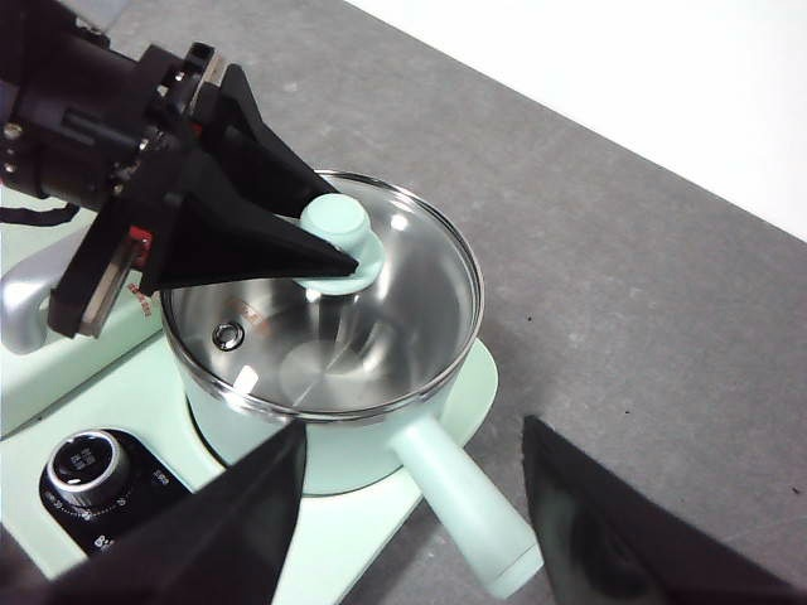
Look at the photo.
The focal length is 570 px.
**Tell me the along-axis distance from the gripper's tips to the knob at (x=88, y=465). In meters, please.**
0.127 m

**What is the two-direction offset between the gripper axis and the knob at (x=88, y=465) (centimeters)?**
15.9 cm to the left, then 10.4 cm down

